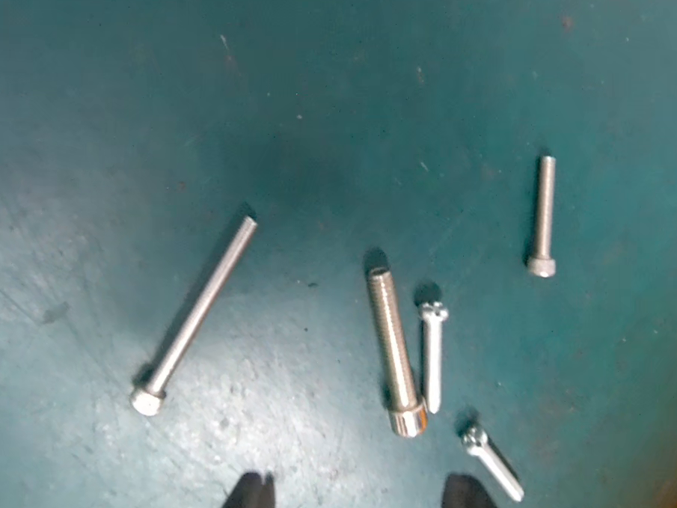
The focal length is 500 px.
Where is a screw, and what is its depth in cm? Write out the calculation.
Position in the image: (405, 408)
Edge pixels: (382, 267), (411, 437)
Apparent size = sqrt((411 - 382)^2 + (437 - 267)^2) = 172 px
Real size ≈ 5.1 cm
Distance from the camera = focal length * real size / apparent size = 500 * 5.1 / 172 = 14.8 cm
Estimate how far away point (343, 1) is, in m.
0.13
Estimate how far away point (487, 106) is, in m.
0.15
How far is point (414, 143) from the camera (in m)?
0.14
